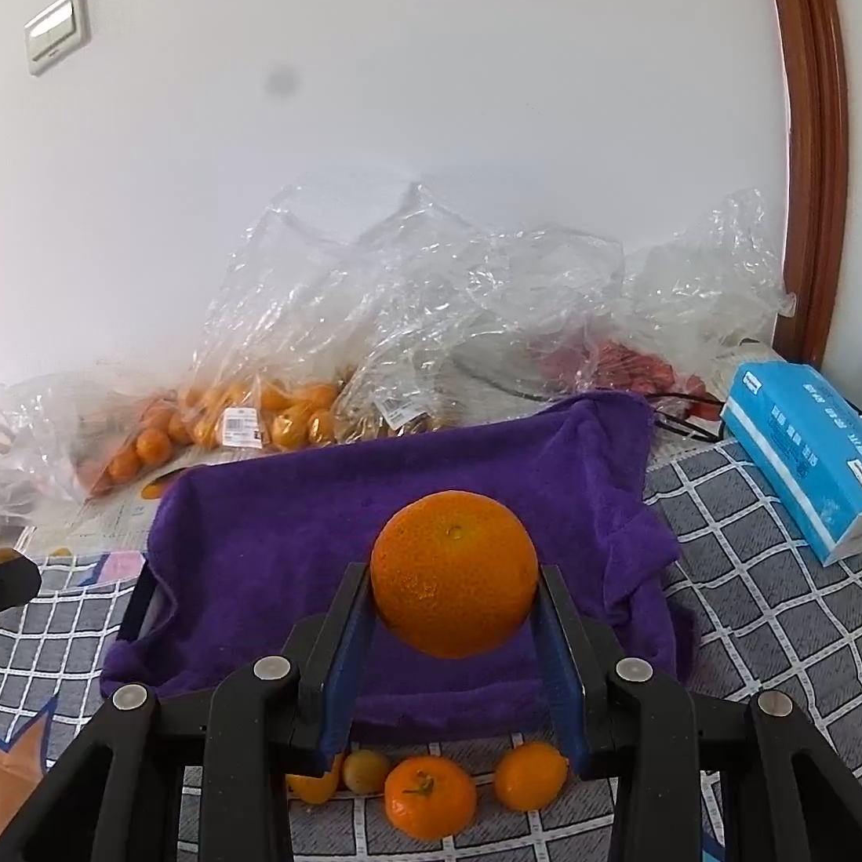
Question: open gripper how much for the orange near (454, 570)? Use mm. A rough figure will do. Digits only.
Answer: 38

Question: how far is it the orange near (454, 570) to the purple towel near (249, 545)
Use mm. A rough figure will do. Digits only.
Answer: 285

